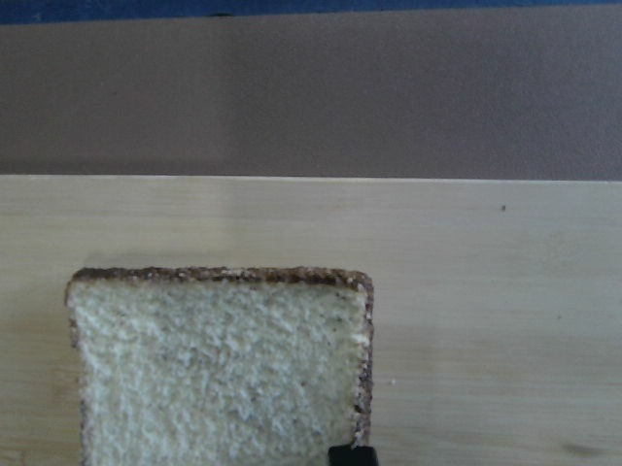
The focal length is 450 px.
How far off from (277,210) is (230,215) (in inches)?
0.71

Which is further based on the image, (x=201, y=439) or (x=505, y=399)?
(x=505, y=399)

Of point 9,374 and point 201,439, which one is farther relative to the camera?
point 9,374

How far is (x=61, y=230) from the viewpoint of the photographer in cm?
17.6

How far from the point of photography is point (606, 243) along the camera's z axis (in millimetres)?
163

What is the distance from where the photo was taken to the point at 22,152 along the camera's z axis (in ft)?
0.618

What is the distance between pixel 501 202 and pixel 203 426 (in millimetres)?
127

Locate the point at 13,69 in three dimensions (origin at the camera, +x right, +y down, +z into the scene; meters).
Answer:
(-0.126, -0.068, 0.188)

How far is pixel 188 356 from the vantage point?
12.9cm

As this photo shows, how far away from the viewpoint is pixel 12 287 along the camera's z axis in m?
0.178

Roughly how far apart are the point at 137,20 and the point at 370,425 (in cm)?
18.6

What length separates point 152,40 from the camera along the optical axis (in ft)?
0.603

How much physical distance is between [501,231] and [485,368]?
5.1cm

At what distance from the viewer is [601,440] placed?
16.6 cm

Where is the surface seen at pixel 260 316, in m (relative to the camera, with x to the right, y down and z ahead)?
(-0.015, 0.024, 0.128)

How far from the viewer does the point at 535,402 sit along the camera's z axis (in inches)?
6.56

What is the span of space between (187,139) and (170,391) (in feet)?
0.329

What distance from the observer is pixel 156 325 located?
0.422 ft

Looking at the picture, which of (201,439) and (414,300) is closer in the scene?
(201,439)

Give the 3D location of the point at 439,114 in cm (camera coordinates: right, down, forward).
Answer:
(5.0, -4.6, 17.8)

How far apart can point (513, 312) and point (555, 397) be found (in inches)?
1.40
